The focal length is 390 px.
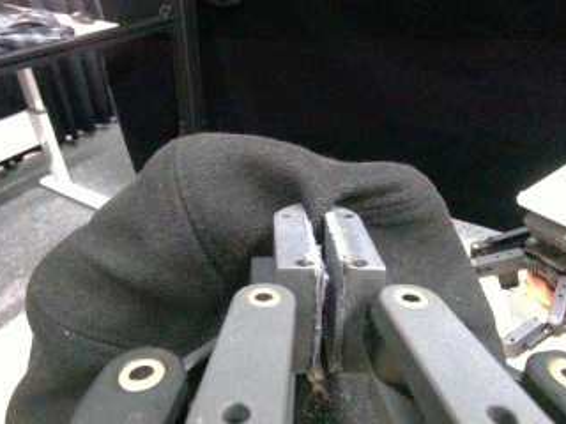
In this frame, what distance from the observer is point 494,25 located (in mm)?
1068

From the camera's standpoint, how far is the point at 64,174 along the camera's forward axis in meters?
1.756

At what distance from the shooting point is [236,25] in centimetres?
137.6

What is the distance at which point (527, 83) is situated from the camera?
1.114m

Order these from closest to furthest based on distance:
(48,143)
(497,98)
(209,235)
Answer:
(209,235), (497,98), (48,143)

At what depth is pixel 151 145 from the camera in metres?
1.559

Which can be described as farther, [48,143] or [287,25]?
[48,143]

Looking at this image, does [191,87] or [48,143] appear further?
[48,143]

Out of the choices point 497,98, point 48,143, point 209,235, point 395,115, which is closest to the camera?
point 209,235

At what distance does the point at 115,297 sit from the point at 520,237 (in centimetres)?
37.6

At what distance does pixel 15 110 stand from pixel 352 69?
1585 millimetres

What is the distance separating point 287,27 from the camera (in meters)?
1.303

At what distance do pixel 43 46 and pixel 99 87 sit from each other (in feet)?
4.650

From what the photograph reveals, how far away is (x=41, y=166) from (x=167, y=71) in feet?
3.385

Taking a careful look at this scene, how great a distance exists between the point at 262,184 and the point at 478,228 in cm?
150.1

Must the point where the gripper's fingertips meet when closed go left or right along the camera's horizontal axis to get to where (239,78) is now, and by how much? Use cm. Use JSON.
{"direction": "left", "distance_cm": 17.8}

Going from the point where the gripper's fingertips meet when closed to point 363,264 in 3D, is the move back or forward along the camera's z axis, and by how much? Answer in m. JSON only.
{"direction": "back", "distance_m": 0.031}

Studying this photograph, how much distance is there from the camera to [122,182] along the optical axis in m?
1.905

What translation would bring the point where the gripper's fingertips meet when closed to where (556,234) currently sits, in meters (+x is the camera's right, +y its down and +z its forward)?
(0.217, 0.011, 0.203)

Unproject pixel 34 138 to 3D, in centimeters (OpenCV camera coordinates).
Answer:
(-107.7, -31.8, 164.3)

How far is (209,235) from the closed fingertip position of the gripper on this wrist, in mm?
31

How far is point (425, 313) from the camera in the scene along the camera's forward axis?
0.222ft

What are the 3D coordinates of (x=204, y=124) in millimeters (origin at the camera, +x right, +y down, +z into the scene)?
(-324, -360, 1577)

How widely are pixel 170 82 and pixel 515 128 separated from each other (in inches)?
46.99

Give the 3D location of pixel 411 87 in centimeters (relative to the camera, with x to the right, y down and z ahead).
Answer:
(41.8, -40.7, 125.3)

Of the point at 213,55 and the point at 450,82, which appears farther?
the point at 213,55

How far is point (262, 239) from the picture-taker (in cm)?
12.1
